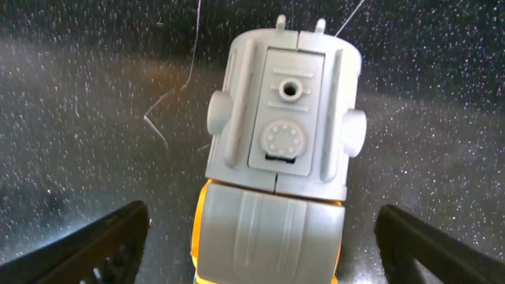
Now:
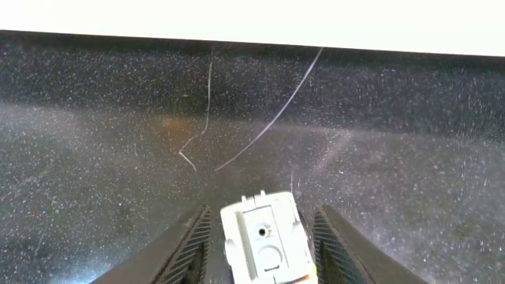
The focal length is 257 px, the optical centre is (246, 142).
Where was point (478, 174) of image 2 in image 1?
out of view
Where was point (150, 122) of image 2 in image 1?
[101, 64]
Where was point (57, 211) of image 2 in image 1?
out of view
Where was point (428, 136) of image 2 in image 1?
out of view
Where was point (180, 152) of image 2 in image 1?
[145, 117]
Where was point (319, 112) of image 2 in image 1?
[378, 67]
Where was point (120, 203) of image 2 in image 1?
[49, 190]
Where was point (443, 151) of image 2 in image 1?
out of view
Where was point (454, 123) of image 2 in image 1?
out of view
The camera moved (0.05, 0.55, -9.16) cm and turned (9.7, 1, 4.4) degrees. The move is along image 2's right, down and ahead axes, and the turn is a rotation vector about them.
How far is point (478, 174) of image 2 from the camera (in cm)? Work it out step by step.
Match in image 1: out of view, so can't triangulate
Depth ≈ 21.4 cm
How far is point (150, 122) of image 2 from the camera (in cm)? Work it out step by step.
Match in image 1: (101, 64)
Lens distortion: small
Without the rotation = (101, 64) rotated by (-9.7, -1, -4.4) degrees = (96, 120)
Disparity in x = 96 − 150 = -54 px
Pixels from centre = 96 − 246 = -150 px
Depth = (focal length × move right − pixels from centre × move ahead) ÷ disparity = (257 × 0.05 − (-150) × (-9.16)) ÷ (-54) = (12.85 − 1374) ÷ (-54) = -1361.15 ÷ (-54) = 25.2 cm
